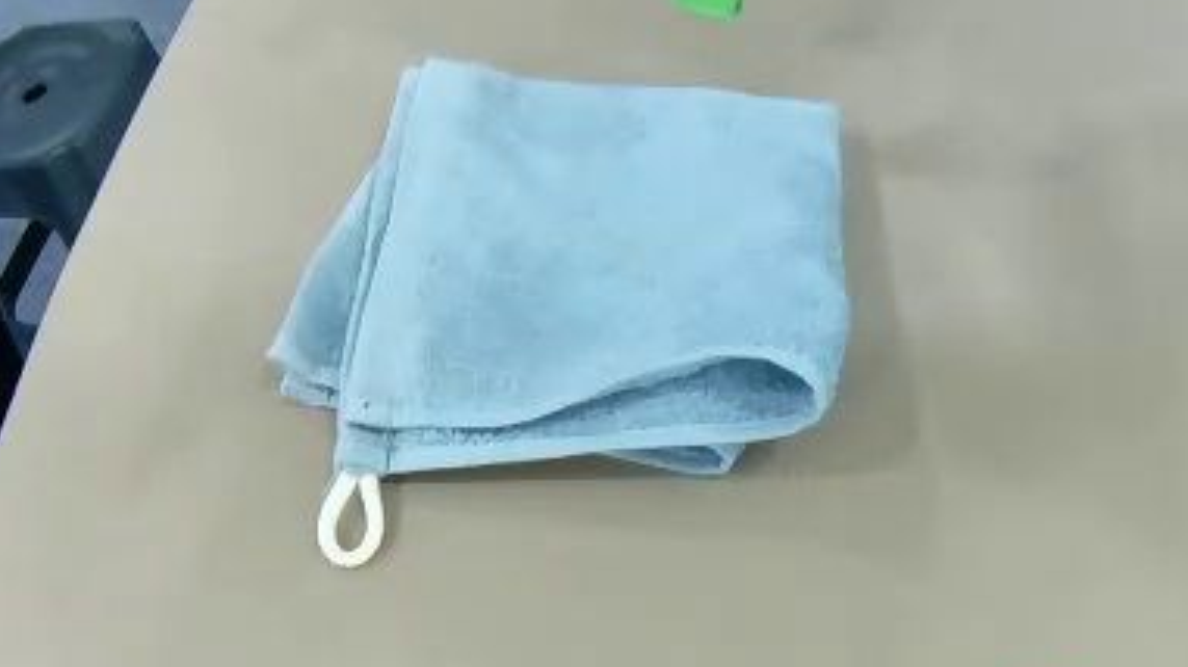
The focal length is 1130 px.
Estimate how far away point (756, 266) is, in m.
0.416
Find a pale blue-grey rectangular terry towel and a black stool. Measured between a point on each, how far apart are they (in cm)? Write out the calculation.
Pale blue-grey rectangular terry towel: at (565, 269), depth ~ 41.7 cm
Black stool: at (32, 129), depth ~ 114.5 cm
Gap in the image plane ~ 78.2 cm
Depth gap = 114.5 - 41.7 = 72.8 cm
Total distance = sqrt(gap in the image plane**2 + depth gap**2) = sqrt(78.2**2 + 72.8**2) = 106.8 cm
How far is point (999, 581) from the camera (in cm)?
35.0
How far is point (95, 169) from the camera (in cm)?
116.6
